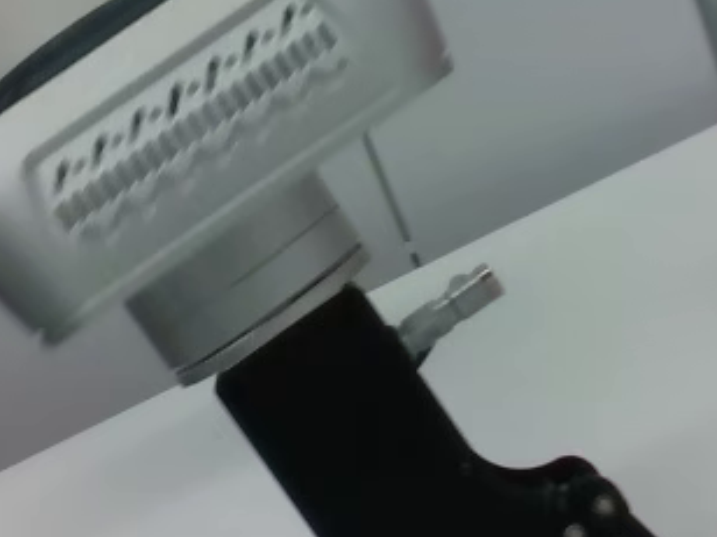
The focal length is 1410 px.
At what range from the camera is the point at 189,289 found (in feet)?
1.109

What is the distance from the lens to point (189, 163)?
0.310m

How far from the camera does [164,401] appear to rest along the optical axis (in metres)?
0.753

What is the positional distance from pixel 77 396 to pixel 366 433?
1.797ft

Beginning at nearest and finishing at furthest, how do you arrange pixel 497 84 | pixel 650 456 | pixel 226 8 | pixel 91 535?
pixel 226 8 < pixel 650 456 < pixel 91 535 < pixel 497 84

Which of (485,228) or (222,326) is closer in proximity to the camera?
(222,326)

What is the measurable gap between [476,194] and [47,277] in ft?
1.843

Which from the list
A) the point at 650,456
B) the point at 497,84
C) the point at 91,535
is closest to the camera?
the point at 650,456

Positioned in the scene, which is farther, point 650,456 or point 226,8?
point 650,456

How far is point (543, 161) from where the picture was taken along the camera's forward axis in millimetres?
852

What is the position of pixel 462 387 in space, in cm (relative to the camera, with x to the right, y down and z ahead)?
(4.7, 5.4, 64.2)

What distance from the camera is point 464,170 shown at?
2.782 feet

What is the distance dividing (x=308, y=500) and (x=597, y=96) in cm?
53.4

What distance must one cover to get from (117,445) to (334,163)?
0.217 metres

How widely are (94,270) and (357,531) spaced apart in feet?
0.319

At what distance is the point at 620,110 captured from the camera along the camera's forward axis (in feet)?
2.773

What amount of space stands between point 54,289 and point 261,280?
0.165 ft

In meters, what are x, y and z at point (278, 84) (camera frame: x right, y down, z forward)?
(-0.018, -0.040, 0.308)

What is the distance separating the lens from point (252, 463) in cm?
65.6

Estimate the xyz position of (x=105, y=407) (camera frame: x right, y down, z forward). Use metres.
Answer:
(-0.156, 0.086, 0.871)

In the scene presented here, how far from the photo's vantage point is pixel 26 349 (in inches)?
33.70

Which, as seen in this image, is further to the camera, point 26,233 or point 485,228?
point 485,228

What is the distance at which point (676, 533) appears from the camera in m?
0.496
